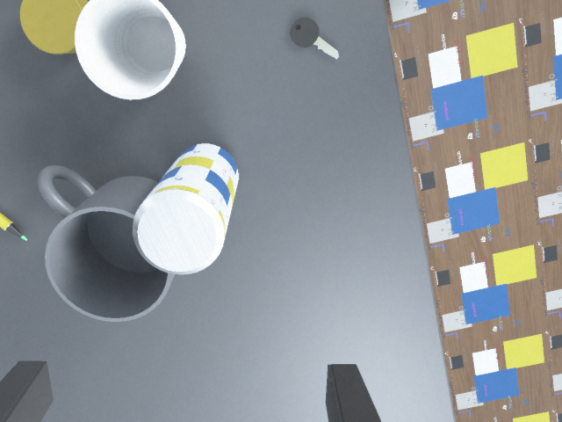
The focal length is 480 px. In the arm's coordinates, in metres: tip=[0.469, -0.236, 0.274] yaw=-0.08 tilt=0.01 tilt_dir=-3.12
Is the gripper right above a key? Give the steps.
Key: pixel (310, 36)
Spot straight below the gripper: (247, 138)
Error right in the image ≈ 0.047 m
Error up in the image ≈ 0.078 m
Image right, in the arm's axes = (cos(yaw), sin(yaw)) = (cos(-0.08), sin(-0.08)) = (0.997, -0.080)
Image up, in the arm's axes = (-sin(yaw), cos(yaw)) = (0.080, 0.997)
Move = error right × image right + error up × image up = 0.047 × (0.997, -0.080) + 0.078 × (0.080, 0.997) = (0.053, 0.074) m
Target = tip + move = (0.469, -0.236) + (0.053, 0.074) = (0.522, -0.162) m
Distance to move = √(0.053² + 0.074²) = 0.091 m
Lined up (within 0.02 m)? 0.091 ≥ 0.02, so no
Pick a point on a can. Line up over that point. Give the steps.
Can: pixel (188, 211)
Spot straight below the gripper: (247, 138)
Error right in the image ≈ -0.027 m
Error up in the image ≈ -0.015 m
Image right, in the arm's axes = (cos(yaw), sin(yaw)) = (cos(-0.08), sin(-0.08)) = (0.997, -0.080)
Image up, in the arm's axes = (-sin(yaw), cos(yaw)) = (0.080, 0.997)
Move = error right × image right + error up × image up = -0.027 × (0.997, -0.080) + (-0.015) × (0.080, 0.997) = (-0.028, -0.013) m
Target = tip + move = (0.469, -0.236) + (-0.028, -0.013) = (0.441, -0.249) m
Distance to move = √((-0.028)² + (-0.013)²) = 0.031 m
Lined up to begin with (within 0.02 m)? 0.031 ≥ 0.02, so no
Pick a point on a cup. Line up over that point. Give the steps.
Cup: pixel (129, 46)
Spot straight below the gripper: (247, 138)
Error right in the image ≈ -0.090 m
Error up in the image ≈ 0.070 m
Image right, in the arm's axes = (cos(yaw), sin(yaw)) = (cos(-0.08), sin(-0.08)) = (0.997, -0.080)
Image up, in the arm's axes = (-sin(yaw), cos(yaw)) = (0.080, 0.997)
Move = error right × image right + error up × image up = -0.090 × (0.997, -0.080) + 0.070 × (0.080, 0.997) = (-0.084, 0.077) m
Target = tip + move = (0.469, -0.236) + (-0.084, 0.077) = (0.385, -0.159) m
Distance to move = √((-0.084)² + 0.077²) = 0.114 m
Lined up to begin with (within 0.02 m)? 0.114 ≥ 0.02, so no
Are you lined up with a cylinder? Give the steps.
Cylinder: pixel (51, 24)
Spot straight below the gripper: (247, 138)
Error right in the image ≈ -0.138 m
Error up in the image ≈ 0.084 m
Image right, in the arm's axes = (cos(yaw), sin(yaw)) = (cos(-0.08), sin(-0.08)) = (0.997, -0.080)
Image up, in the arm's axes = (-sin(yaw), cos(yaw)) = (0.080, 0.997)
Move = error right × image right + error up × image up = -0.138 × (0.997, -0.080) + 0.084 × (0.080, 0.997) = (-0.131, 0.095) m
Target = tip + move = (0.469, -0.236) + (-0.131, 0.095) = (0.338, -0.141) m
Distance to move = √((-0.131)² + 0.095²) = 0.162 m
Lined up (within 0.02 m)? 0.162 ≥ 0.02, so no
